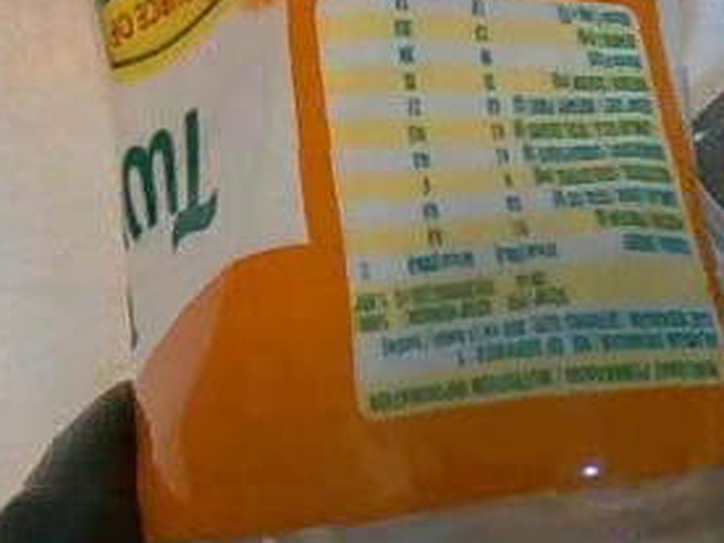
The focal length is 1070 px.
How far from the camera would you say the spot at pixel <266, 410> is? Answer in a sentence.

The distance between the lens and the spot at pixel <266, 410> is 71 mm.

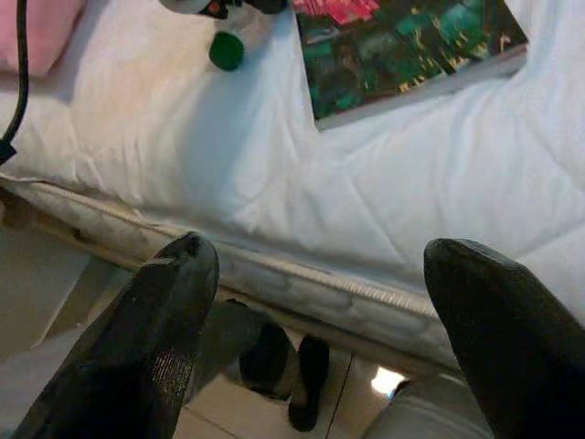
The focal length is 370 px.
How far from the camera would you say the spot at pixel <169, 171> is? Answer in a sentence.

The distance between the lens and the spot at pixel <169, 171> is 347 mm.

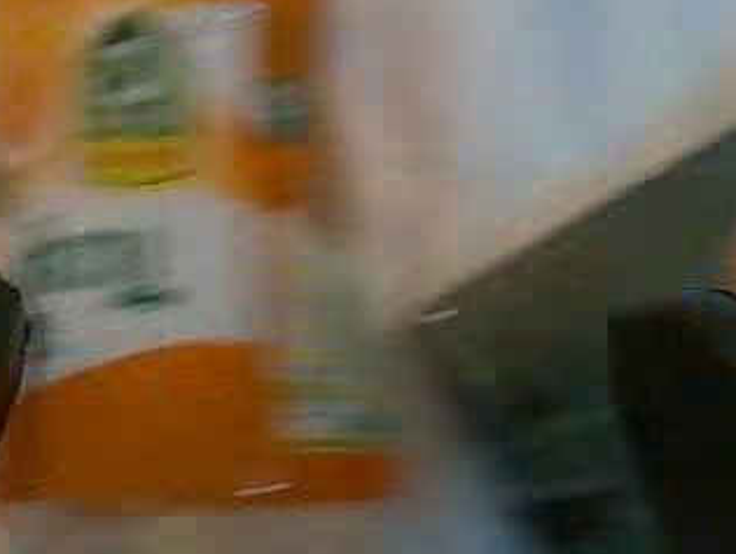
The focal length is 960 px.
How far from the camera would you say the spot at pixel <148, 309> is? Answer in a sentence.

The distance between the lens and the spot at pixel <148, 309> is 111 mm.

